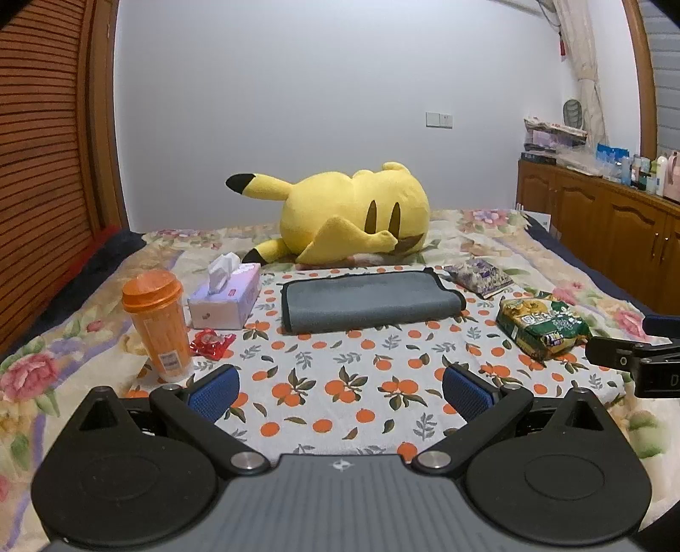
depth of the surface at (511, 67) roughly 1.41 m
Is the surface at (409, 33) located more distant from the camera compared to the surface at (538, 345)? yep
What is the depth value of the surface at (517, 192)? roughly 1.80 m
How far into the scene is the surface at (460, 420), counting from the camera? roughly 0.31 m
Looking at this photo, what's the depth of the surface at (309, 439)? roughly 0.29 m
